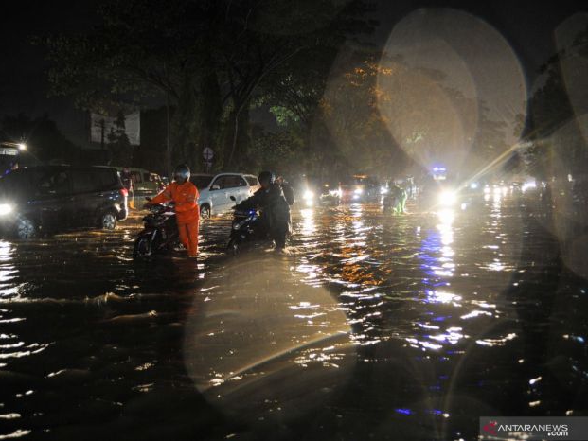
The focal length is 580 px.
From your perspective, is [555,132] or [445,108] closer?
[555,132]

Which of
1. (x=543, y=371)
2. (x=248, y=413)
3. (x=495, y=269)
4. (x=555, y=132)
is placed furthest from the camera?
(x=555, y=132)

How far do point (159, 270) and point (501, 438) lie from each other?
6832mm

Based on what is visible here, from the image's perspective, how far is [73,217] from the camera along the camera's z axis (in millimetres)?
15158

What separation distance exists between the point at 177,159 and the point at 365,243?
675 inches

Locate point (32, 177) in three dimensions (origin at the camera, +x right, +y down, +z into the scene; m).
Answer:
(-6.64, -1.10, 14.53)

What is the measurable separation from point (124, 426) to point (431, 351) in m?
2.61

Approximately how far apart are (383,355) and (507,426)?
1.43 metres

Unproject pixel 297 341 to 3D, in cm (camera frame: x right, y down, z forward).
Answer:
(3, 107, 511)

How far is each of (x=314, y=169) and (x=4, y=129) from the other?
134 feet

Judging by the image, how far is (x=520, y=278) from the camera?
851 centimetres

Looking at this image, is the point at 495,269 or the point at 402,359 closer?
the point at 402,359

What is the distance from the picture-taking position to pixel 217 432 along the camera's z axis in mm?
3262

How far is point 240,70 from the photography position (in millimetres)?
30920

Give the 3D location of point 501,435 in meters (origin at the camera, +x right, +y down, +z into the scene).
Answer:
(1.17, 1.22, 3.29)

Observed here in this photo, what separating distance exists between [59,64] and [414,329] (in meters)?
26.4

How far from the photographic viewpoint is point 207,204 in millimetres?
21381

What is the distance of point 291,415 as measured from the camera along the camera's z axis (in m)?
3.50

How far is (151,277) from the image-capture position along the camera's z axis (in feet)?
27.9

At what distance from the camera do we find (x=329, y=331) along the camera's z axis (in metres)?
5.43

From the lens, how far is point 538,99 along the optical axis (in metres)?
48.4

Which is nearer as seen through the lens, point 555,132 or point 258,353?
point 258,353

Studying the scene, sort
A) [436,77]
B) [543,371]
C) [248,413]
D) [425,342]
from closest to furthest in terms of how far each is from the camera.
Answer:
[248,413] → [543,371] → [425,342] → [436,77]
